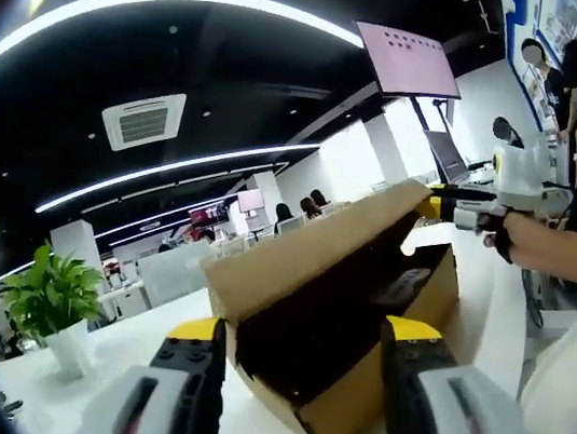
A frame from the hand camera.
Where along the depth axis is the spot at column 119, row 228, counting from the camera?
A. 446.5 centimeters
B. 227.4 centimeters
A
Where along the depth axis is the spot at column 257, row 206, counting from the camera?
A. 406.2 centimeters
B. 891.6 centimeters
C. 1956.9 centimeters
A
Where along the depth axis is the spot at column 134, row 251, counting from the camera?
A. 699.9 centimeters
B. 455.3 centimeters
B
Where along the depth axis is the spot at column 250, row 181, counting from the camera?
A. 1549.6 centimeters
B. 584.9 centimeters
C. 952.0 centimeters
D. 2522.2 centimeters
B
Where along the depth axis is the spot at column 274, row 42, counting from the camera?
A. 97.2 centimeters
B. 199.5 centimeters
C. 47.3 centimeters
B
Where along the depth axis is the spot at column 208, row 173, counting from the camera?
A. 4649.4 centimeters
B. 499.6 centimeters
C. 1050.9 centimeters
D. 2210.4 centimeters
B
